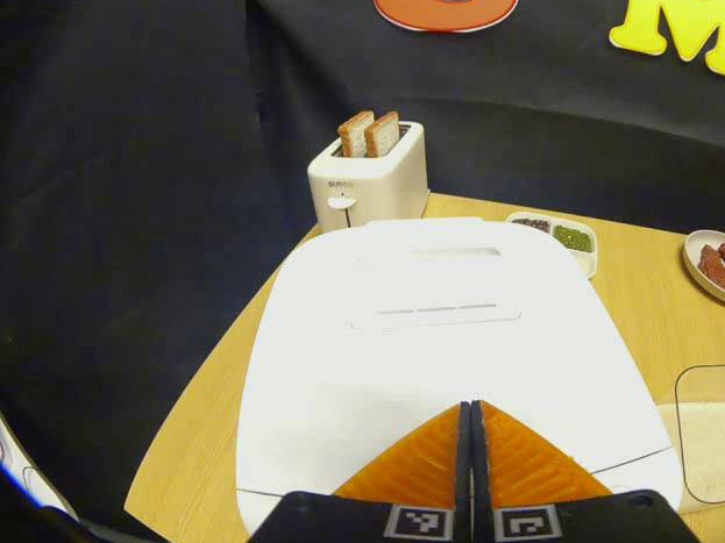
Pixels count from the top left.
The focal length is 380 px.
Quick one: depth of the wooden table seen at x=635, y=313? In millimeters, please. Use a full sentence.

The camera sees the wooden table seen at x=635, y=313 at a depth of 366 mm.

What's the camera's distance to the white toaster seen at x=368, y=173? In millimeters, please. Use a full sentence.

Along the camera's viewing axis, the white toaster seen at x=368, y=173 is 418 mm out.

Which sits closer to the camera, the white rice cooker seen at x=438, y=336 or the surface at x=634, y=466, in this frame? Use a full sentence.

Of the two, the white rice cooker seen at x=438, y=336 and the surface at x=634, y=466, the one nearest the camera is the surface at x=634, y=466.

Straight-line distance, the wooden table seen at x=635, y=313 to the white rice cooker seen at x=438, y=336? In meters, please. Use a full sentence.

The Euclidean distance from the wooden table seen at x=635, y=313 to the white rice cooker seen at x=438, y=336 measures 0.327 m.

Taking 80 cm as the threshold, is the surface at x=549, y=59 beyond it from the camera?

Nope.

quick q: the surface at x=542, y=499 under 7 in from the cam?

Yep.

